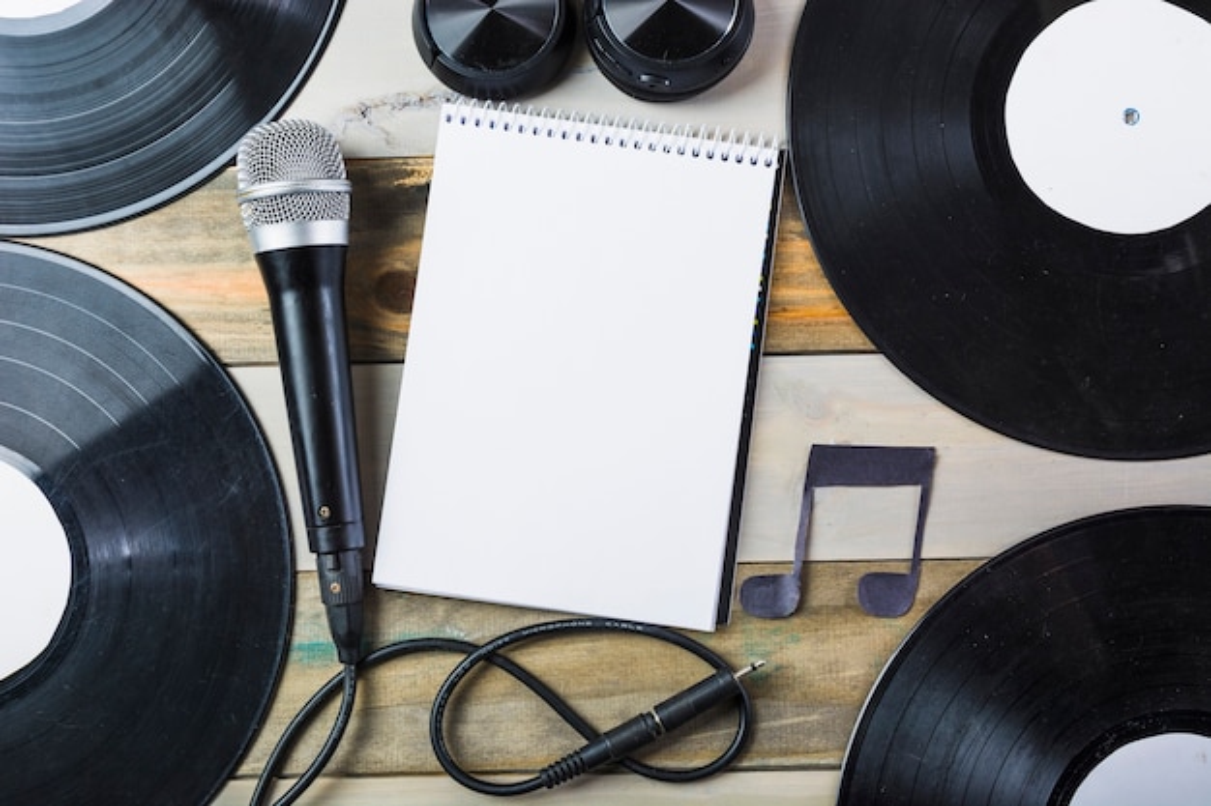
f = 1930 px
range to the microphone seen at 310,345: 81.1 cm
distance the microphone seen at 310,345 to the musical note cutout seen at 852,474: 24.2 cm
d(the metal spiral binding seen at 616,130, the spiral notepad seen at 579,366): 10.5 cm
the cable connector plug seen at 649,725 distance to camera: 82.1 cm
